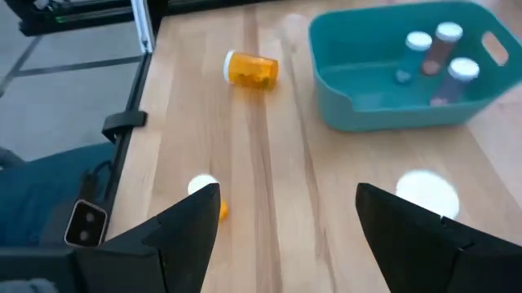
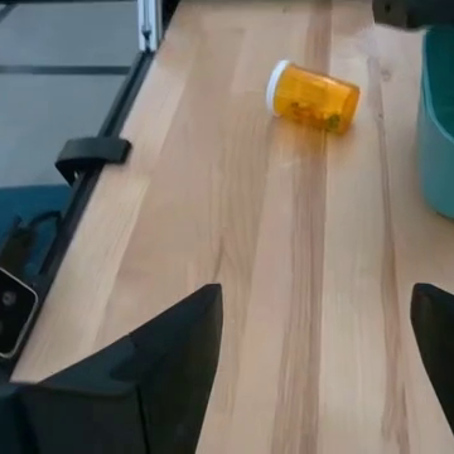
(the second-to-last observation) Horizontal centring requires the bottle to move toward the left.
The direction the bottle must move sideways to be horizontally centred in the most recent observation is left.
